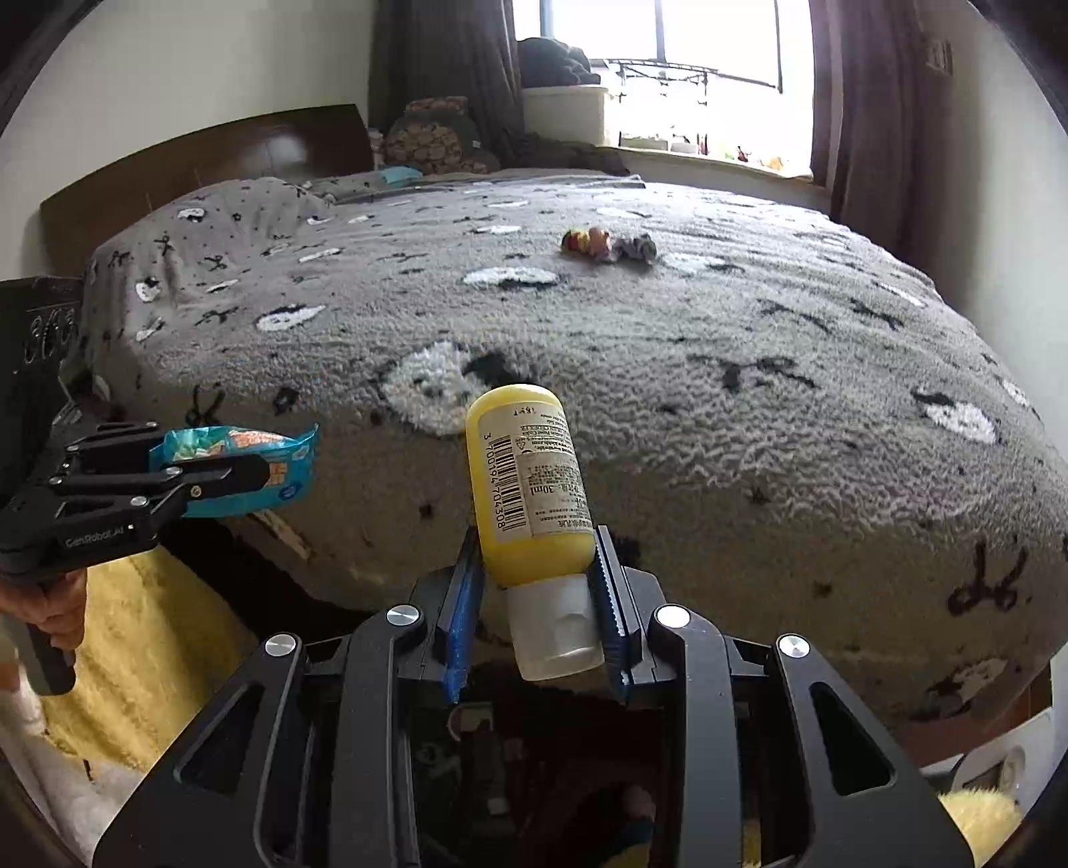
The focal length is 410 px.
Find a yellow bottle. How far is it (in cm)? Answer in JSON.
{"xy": [532, 513], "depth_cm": 10.0}
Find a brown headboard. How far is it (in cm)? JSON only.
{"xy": [298, 145], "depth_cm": 116.8}
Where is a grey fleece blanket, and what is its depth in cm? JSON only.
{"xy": [799, 441], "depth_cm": 17.8}
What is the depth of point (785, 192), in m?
1.25
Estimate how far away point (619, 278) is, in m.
0.37
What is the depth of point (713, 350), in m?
0.24
